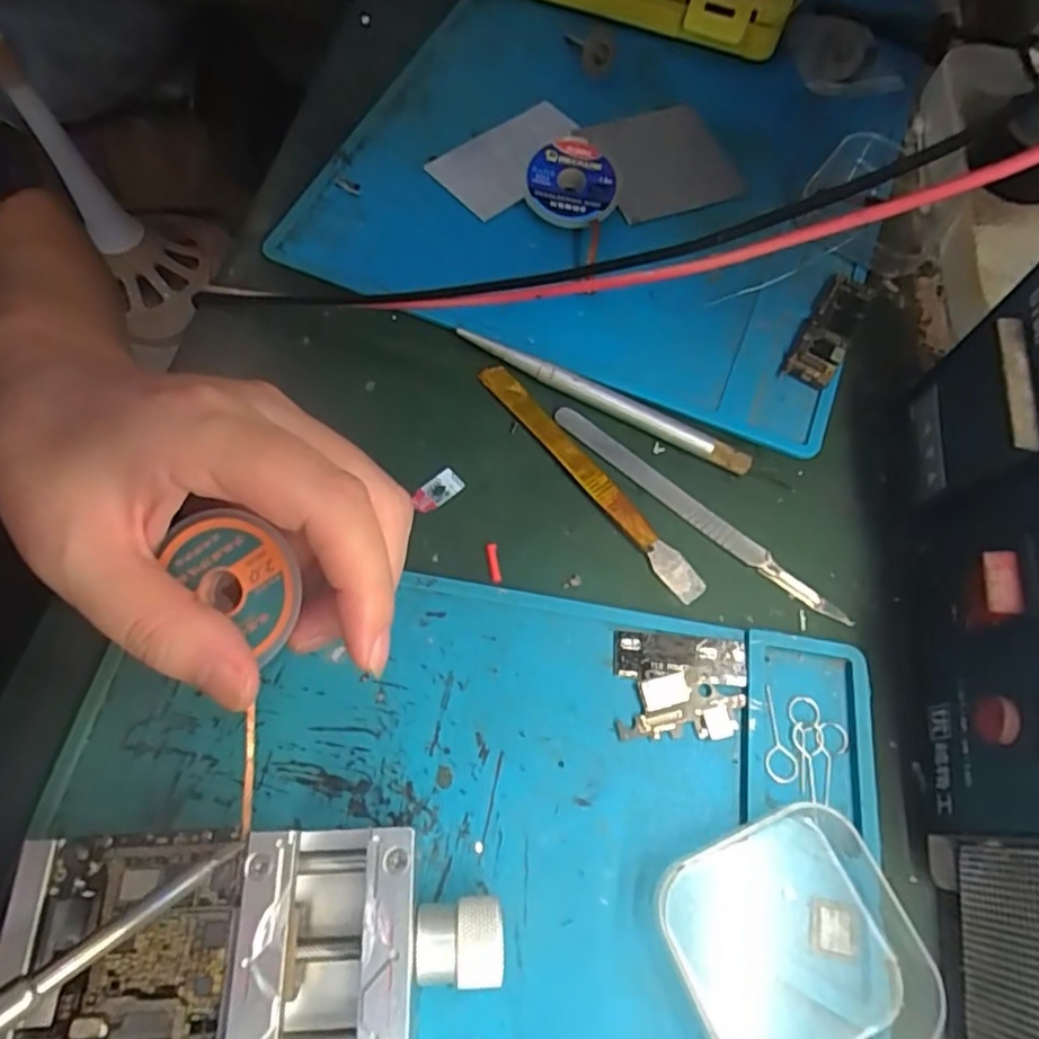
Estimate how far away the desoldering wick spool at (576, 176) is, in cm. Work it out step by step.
Opposite edges: (524, 181), (618, 181)
Real span across the line of sight: about 4.2 cm
Apparent span = 618 - 524 = 94 px
Focal length: about 660 px
Depth = focal length * real span / apparent span = 660 * 4.2 / 94 = 29.5 cm
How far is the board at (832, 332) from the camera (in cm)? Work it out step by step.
Opposite edges: (855, 280), (802, 383)
Real span across the line of sight: about 4.9 cm
Apparent span = sqrt((855 - 802)^2 + (383 - 280)^2) = 116 px
Depth = focal length * real span / apparent span = 660 * 4.9 / 116 = 27.9 cm
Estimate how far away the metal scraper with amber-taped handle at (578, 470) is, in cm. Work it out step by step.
Opposite edges: (485, 368), (699, 598)
Real span across the line of sight: about 11.9 cm
Apparent span = sqrt((699 - 485)^2 + (598 - 368)^2) = 314 px
Depth = focal length * real span / apparent span = 660 * 11.9 / 314 = 25.0 cm
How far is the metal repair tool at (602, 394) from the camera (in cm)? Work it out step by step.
Opposite edges: (456, 331), (750, 468)
Real span across the line of sight: about 12.9 cm
Apparent span = sqrt((750 - 456)^2 + (468 - 331)^2) = 324 px
Depth = focal length * real span / apparent span = 660 * 12.9 / 324 = 26.3 cm
